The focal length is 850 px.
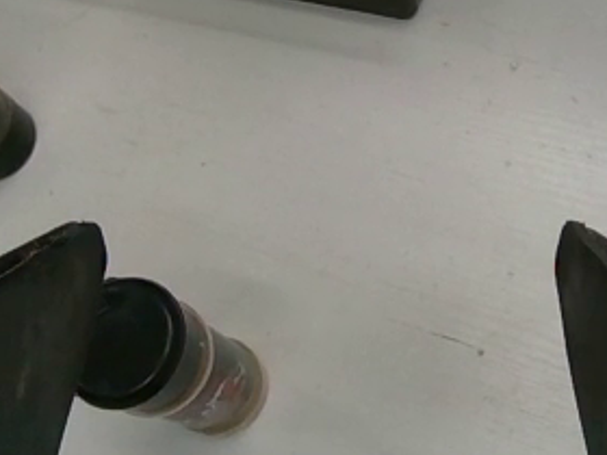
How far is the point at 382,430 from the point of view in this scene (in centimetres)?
34.5

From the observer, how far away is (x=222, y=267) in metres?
0.382

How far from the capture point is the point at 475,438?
336 millimetres

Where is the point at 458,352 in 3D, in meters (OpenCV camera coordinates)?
(0.063, 0.050, 0.348)

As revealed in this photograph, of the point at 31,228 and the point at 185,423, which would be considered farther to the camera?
the point at 31,228

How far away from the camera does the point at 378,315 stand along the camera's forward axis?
14.17 inches

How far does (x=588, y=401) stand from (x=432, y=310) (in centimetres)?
22.4

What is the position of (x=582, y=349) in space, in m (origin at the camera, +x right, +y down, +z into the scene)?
(0.045, 0.020, 0.135)

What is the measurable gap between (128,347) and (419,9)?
22.4 cm

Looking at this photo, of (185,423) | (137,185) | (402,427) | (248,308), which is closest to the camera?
(185,423)

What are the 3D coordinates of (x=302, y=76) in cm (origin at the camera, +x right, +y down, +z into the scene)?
(0.0, -7.2, 40.4)

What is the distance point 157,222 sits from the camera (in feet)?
1.301

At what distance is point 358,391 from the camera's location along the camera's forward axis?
35.2 centimetres

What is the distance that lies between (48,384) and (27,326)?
0.014 m

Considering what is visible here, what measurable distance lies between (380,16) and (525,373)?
18.1 centimetres

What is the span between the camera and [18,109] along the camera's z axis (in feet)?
1.361

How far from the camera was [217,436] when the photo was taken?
359 mm

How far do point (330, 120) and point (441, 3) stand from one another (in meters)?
0.080

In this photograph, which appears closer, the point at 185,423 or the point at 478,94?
the point at 185,423

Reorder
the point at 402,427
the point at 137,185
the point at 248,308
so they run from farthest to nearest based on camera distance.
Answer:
1. the point at 137,185
2. the point at 248,308
3. the point at 402,427

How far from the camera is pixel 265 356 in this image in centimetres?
36.6

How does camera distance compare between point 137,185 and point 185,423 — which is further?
point 137,185

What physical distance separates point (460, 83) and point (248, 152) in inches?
4.08
